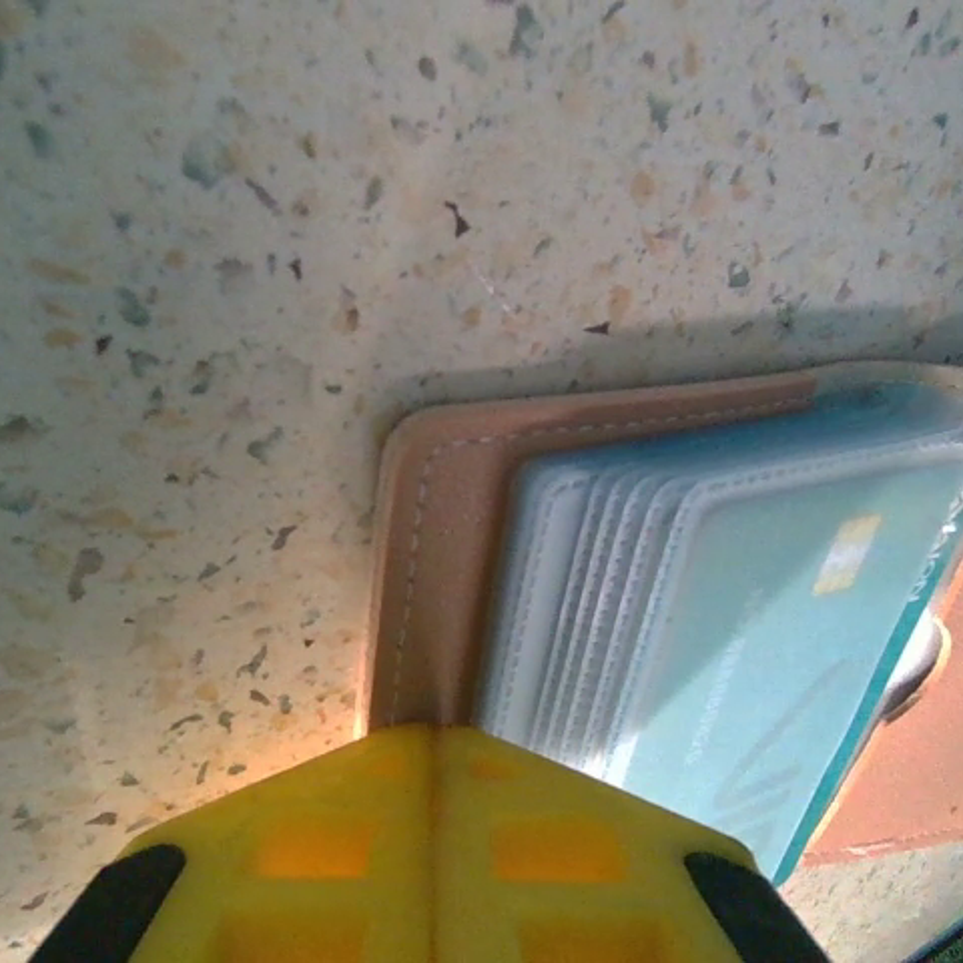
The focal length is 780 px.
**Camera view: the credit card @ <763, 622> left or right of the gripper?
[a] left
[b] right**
[b] right

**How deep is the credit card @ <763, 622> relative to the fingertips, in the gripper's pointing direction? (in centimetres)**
0.8 cm

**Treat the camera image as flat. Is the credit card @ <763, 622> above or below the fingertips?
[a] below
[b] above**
[b] above

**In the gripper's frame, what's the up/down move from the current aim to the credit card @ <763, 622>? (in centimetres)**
up by 1.6 cm

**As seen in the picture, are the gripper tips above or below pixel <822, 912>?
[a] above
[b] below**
[a] above

